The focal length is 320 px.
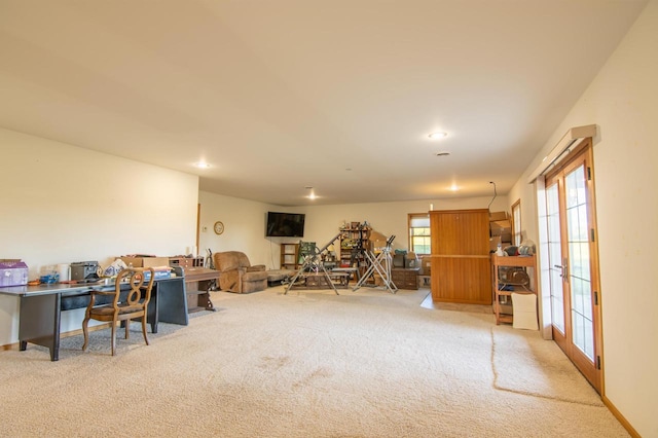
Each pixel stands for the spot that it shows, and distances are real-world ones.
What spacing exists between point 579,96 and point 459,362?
2.69 m

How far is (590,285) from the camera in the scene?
2.76m

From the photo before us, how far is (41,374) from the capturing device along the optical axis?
2967mm

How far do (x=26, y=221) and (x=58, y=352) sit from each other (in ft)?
5.68

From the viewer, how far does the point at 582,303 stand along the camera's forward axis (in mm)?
3080

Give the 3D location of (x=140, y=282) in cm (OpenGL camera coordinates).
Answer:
(-225, -75, -387)

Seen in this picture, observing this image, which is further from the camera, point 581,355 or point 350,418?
point 581,355

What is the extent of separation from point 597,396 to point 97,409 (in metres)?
3.78

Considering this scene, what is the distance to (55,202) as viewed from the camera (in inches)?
165

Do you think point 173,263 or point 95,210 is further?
point 173,263

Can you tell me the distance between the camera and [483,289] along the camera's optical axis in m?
6.45

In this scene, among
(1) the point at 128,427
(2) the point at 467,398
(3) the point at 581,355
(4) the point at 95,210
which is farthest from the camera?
(4) the point at 95,210

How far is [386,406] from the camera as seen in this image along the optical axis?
2.38 m

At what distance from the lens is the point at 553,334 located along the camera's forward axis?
13.4 feet

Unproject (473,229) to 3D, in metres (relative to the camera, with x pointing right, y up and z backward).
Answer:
(2.94, -0.22, -6.61)

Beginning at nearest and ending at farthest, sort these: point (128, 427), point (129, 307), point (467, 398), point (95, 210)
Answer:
point (128, 427), point (467, 398), point (129, 307), point (95, 210)

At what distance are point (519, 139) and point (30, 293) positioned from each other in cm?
554

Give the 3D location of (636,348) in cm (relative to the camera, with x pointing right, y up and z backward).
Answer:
(187, -78, -197)

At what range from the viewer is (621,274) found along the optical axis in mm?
2152

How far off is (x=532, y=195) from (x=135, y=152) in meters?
5.85

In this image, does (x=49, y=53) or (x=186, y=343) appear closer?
(x=49, y=53)

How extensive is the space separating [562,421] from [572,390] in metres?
0.61

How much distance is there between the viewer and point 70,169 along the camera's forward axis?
436 cm
